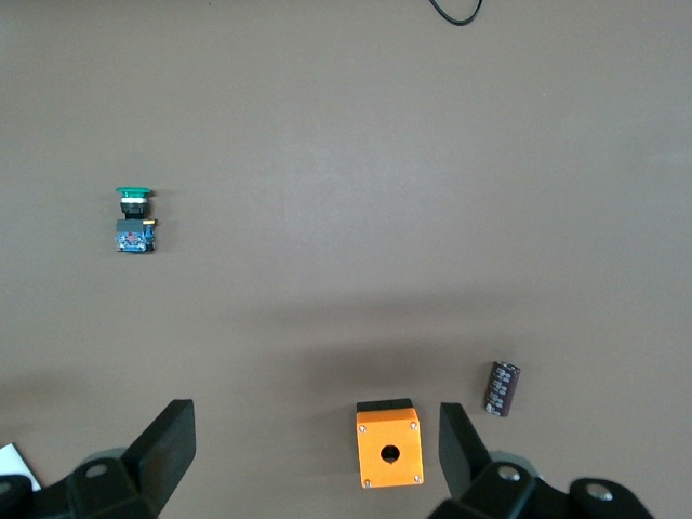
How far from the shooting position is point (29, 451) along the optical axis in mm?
546

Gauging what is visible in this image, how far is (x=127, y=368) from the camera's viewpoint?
0.538 metres

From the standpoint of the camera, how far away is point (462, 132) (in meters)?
0.516

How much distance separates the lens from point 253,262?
1.731 feet

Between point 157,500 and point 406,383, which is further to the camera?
point 406,383

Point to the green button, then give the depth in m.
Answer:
(133, 220), 0.497 m

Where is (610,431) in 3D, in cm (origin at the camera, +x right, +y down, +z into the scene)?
(34.0, 22.2, 53.9)

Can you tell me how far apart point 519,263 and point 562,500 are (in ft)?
1.503

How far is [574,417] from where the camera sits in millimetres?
538

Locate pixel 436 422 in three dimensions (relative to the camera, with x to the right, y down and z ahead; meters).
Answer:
(0.113, 0.209, 0.540)

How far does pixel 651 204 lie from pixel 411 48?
0.358 metres

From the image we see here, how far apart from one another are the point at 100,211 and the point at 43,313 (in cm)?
15.2

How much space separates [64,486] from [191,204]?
454 millimetres

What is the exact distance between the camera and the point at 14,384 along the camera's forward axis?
540 mm

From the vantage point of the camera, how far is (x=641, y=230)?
0.522 metres

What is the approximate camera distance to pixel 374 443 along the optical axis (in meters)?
0.479

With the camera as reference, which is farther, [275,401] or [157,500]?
[275,401]
